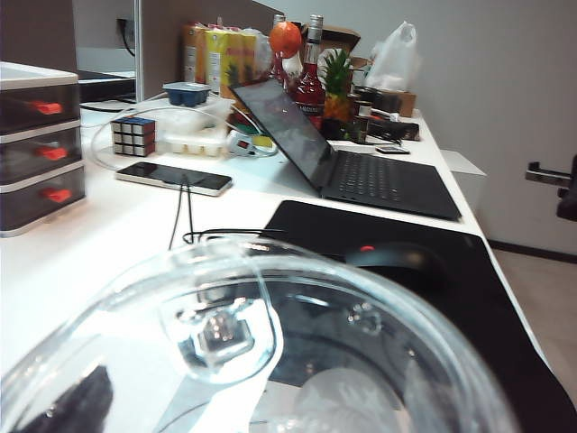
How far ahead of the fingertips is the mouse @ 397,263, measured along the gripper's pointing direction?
0.282 meters in the pointing direction.
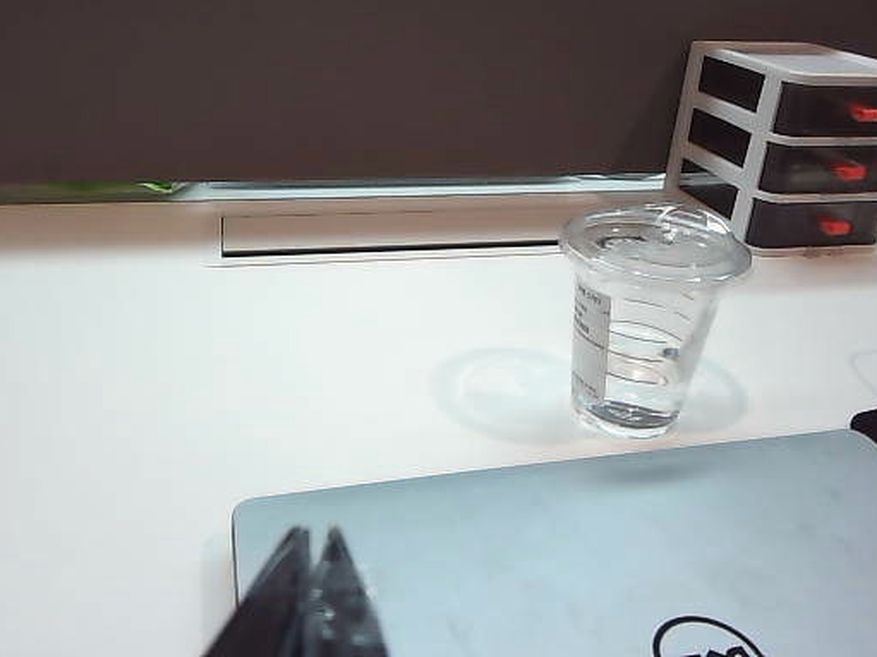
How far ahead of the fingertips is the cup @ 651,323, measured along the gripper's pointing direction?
0.260 meters in the pointing direction.
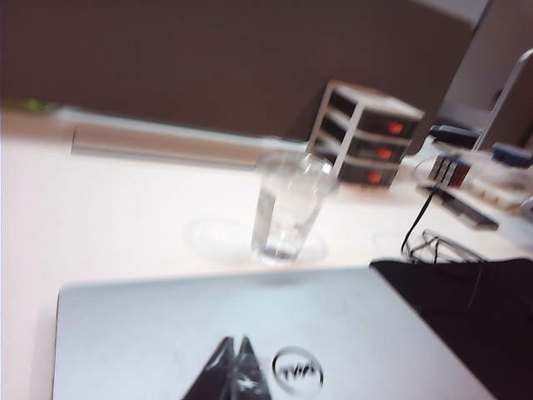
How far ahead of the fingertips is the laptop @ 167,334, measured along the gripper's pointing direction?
0.133 meters in the pointing direction.
